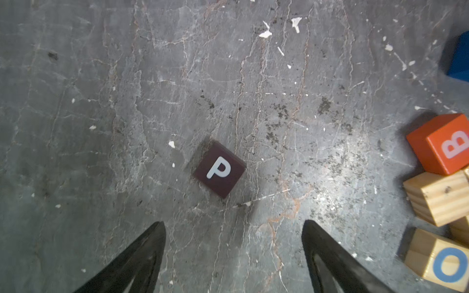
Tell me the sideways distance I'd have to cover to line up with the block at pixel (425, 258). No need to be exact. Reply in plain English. It comes to 14 centimeters to the right.
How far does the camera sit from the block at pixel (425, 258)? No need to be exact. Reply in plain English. Looks like 12 centimeters.
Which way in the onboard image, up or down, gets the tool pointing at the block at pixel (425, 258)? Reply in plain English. Should be down.
